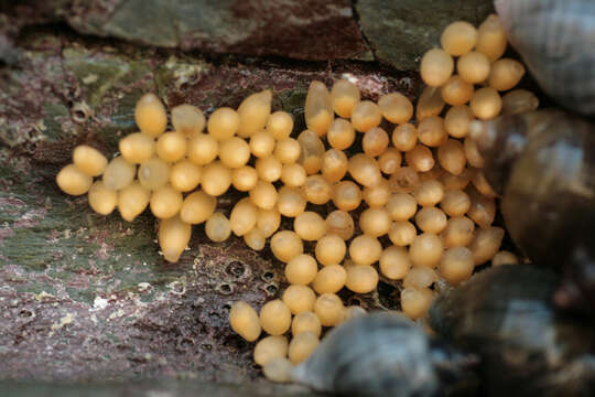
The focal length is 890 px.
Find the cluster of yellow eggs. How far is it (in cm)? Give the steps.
Location: (324, 168)
Opposite edges: (66, 191), (536, 105)
Apparent size = sqrt((536 - 66)**2 + (191 - 105)**2) = 478 px
Real size ~ 6.2 cm
Distance = focal length * real size / apparent size = 890 * 6.2 / 478 = 11.5 cm
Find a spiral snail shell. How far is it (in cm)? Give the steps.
Location: (547, 192)
Opposite edges: (520, 115), (584, 307)
Apparent size = sqrt((584 - 520)**2 + (307 - 115)**2) = 202 px
Real size ~ 2.3 cm
Distance = focal length * real size / apparent size = 890 * 2.3 / 202 = 10.1 cm
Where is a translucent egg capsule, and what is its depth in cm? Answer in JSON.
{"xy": [318, 108], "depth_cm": 11.5}
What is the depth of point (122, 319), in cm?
11.8
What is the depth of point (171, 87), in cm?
11.4
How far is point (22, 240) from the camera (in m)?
0.12
